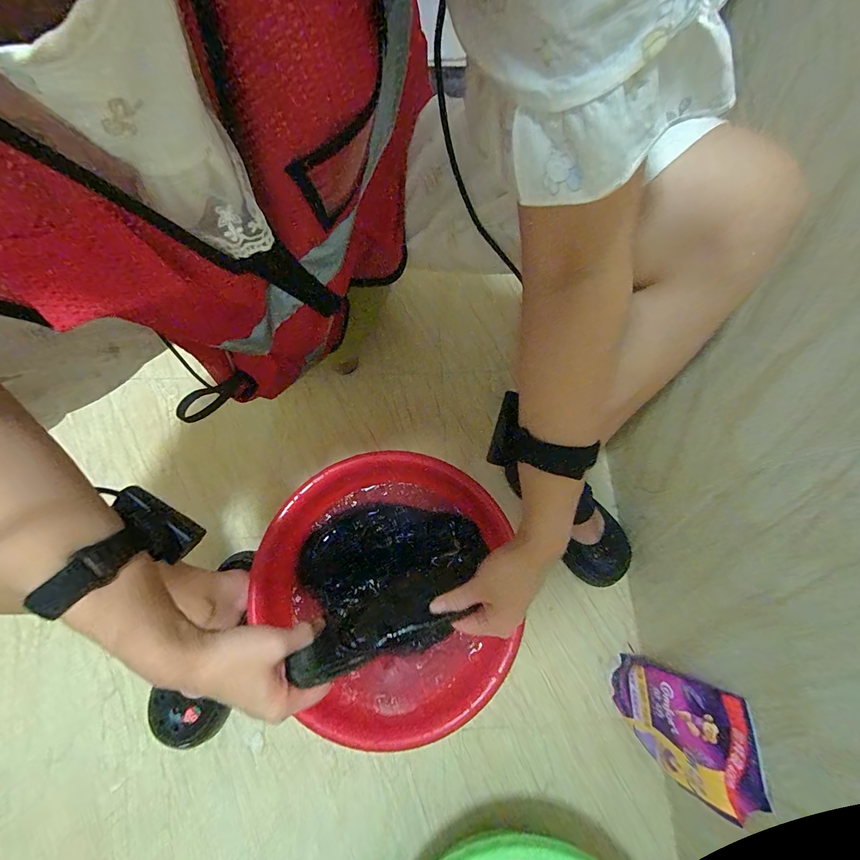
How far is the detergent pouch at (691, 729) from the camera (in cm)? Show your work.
Edges: (611, 683), (770, 801)
Actual size ~ 25.8 cm
Size in the image = sqrt((770 - 611)**2 + (801 - 683)**2) = 198 px
Focal length ~ 390 px
Distance = focal length * actual size / size in the image = 390 * 25.8 / 198 = 50.8 cm
